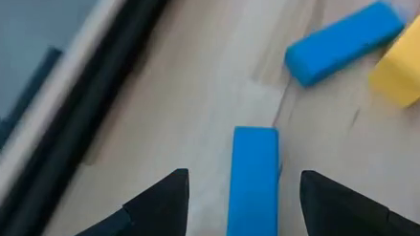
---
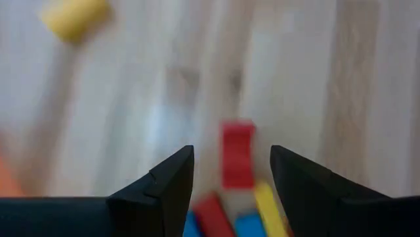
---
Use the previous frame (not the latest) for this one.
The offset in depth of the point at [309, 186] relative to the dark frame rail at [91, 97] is -8.5 centimetres.
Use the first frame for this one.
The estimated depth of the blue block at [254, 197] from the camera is 15.6 centimetres.
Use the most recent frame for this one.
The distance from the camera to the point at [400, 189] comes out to 21.7 centimetres.
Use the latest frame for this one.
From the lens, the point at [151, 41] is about 23.3 centimetres away.
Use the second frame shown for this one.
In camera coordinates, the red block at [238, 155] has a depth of 20.0 centimetres.
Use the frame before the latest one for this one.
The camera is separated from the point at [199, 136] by 18.6 centimetres.
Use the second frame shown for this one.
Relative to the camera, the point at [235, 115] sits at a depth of 22.5 centimetres.
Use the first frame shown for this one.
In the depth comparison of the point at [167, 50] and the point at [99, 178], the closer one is the point at [99, 178].
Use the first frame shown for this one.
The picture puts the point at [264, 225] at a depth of 15.0 centimetres.
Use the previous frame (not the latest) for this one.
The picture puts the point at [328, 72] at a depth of 18.8 centimetres.
